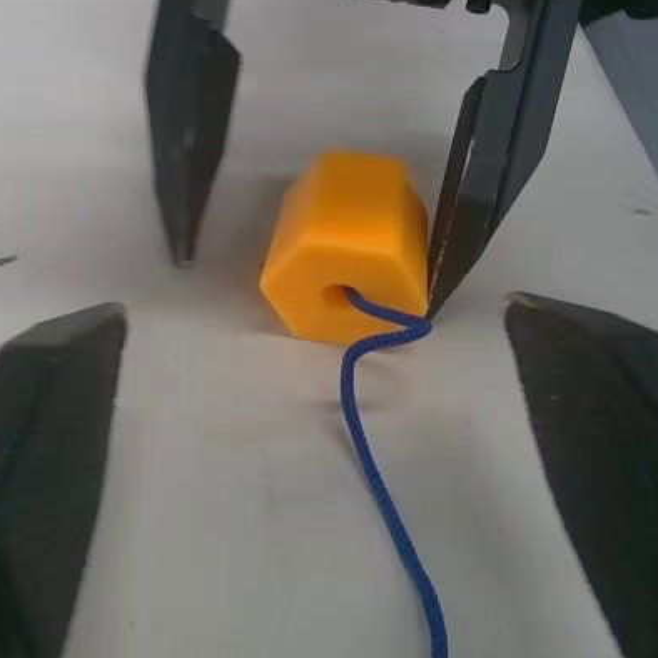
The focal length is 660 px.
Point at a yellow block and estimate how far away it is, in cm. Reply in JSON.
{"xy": [351, 227], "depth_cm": 12.4}
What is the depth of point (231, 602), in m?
0.106
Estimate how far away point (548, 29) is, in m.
0.121
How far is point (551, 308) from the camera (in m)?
0.087
